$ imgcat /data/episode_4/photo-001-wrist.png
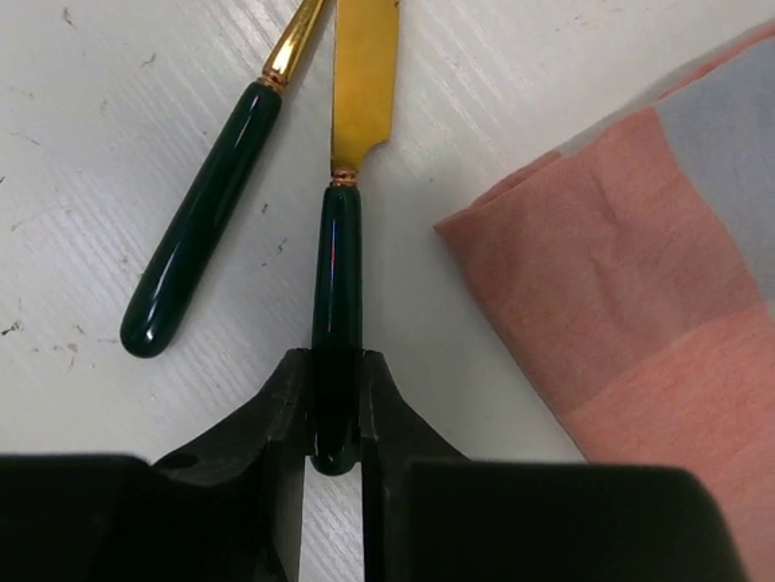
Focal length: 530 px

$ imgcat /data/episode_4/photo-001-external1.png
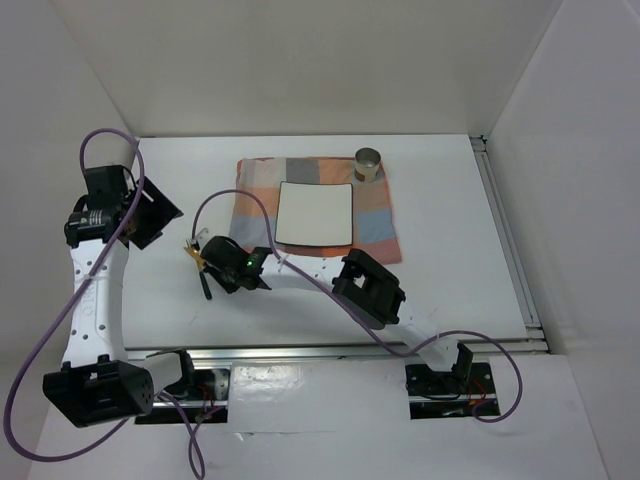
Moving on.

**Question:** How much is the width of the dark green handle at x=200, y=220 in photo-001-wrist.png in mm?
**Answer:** 13 millimetres.

